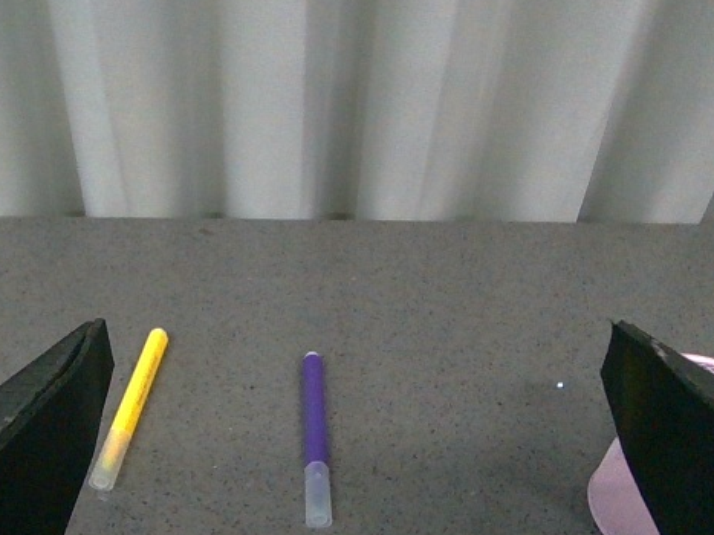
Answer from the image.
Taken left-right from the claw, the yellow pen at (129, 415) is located 120 millimeters to the left.
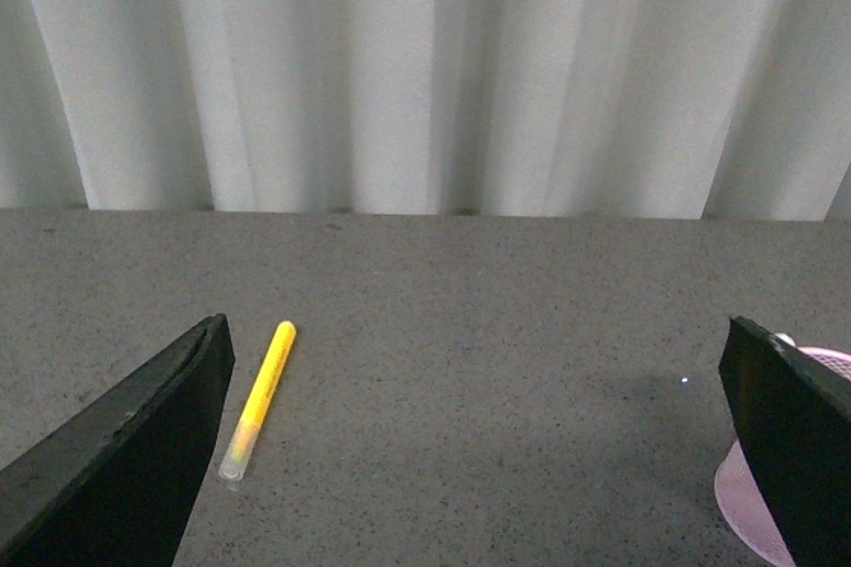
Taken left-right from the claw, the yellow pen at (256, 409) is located 117 millimeters to the left.
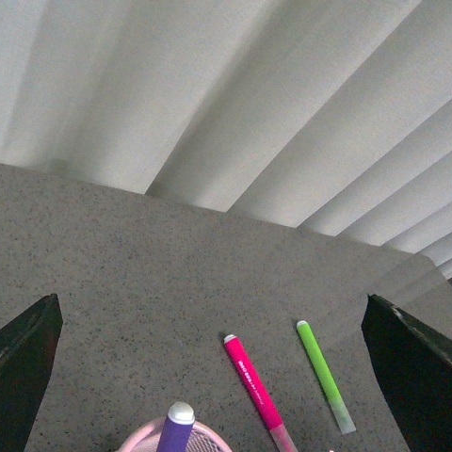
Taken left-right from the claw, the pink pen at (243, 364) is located 61 millimeters to the right.
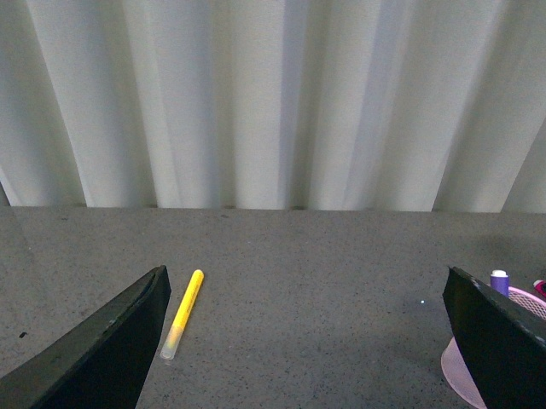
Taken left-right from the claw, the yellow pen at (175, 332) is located 121 millimeters to the left.
